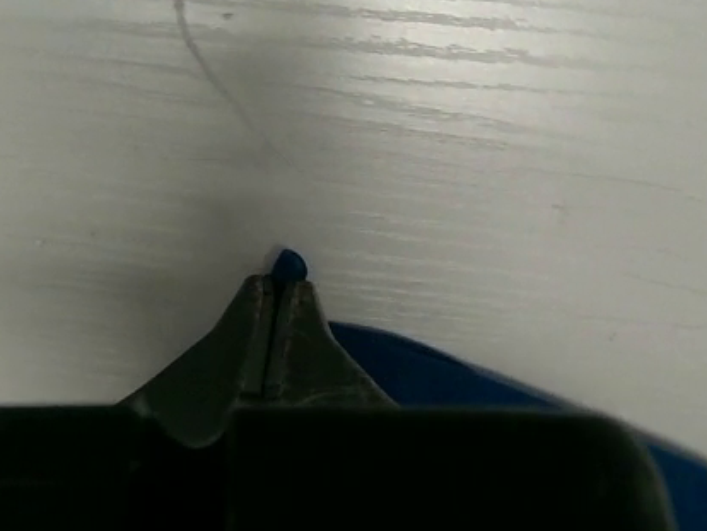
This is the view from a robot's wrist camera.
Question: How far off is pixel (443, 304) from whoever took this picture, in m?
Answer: I'd say 0.156 meters.

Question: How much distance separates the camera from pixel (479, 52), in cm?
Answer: Roughly 13.9 centimeters.

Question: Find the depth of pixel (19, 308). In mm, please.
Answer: Around 145 millimeters.

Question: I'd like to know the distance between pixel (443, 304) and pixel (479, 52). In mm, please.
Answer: I'd say 56 millimeters.

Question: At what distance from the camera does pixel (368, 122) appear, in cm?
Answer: Roughly 14.1 centimeters from the viewpoint.

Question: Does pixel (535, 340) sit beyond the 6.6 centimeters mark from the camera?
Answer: Yes.

